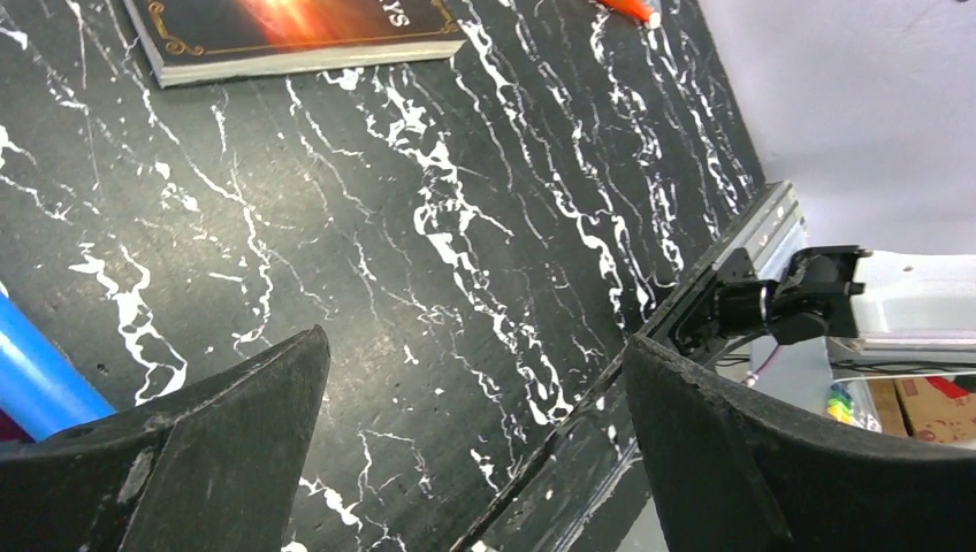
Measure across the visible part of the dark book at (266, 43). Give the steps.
True size ≈ 20.6 cm
Edge pixels: (143, 43), (460, 43)
Size in the image = 460 − 143 = 317 px
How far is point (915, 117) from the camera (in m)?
0.586
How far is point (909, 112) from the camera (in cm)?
58.6
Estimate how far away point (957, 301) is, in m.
0.393
